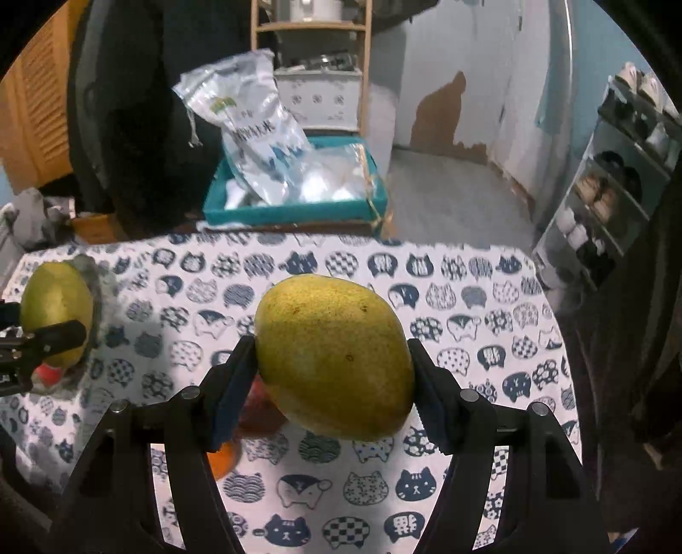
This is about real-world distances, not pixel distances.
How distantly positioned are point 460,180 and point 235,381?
1.53 m

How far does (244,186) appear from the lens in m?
0.52

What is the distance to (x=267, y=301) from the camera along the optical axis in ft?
0.37

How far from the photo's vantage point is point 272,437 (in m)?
0.22

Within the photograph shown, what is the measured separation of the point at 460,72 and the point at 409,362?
1666mm

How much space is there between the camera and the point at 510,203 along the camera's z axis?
1.17m

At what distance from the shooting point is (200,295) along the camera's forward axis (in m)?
0.31

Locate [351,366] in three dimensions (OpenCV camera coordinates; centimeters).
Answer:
(0.7, 3.1, 8.6)

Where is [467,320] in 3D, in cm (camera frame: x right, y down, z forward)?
(17.6, 5.7, 30.0)

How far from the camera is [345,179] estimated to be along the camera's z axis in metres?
0.49

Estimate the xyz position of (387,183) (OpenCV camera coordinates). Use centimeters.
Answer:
(28.0, -44.7, 120.0)

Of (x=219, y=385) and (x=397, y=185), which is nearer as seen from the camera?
(x=219, y=385)

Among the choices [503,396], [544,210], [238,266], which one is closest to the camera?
[503,396]

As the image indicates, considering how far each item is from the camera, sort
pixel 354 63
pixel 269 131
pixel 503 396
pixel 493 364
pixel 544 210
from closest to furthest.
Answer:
pixel 503 396
pixel 493 364
pixel 269 131
pixel 354 63
pixel 544 210

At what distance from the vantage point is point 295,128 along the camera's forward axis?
1.793ft

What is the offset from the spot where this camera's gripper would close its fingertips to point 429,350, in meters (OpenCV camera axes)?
(0.114, 0.050, 0.152)

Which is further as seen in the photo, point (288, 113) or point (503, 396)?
point (288, 113)

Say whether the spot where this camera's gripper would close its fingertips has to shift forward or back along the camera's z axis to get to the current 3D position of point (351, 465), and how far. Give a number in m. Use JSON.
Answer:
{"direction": "forward", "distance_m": 0.070}

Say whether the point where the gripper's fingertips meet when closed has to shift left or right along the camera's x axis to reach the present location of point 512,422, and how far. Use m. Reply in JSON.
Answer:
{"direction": "right", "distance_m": 0.059}

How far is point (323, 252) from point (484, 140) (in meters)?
1.67

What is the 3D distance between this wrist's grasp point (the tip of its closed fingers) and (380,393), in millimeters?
48

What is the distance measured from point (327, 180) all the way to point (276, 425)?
433mm

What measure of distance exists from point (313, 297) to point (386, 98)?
1041mm

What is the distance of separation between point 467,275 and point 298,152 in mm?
441

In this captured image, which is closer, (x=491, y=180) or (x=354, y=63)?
(x=354, y=63)

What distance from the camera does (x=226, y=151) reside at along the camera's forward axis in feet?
1.50

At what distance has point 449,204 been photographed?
1.12 m
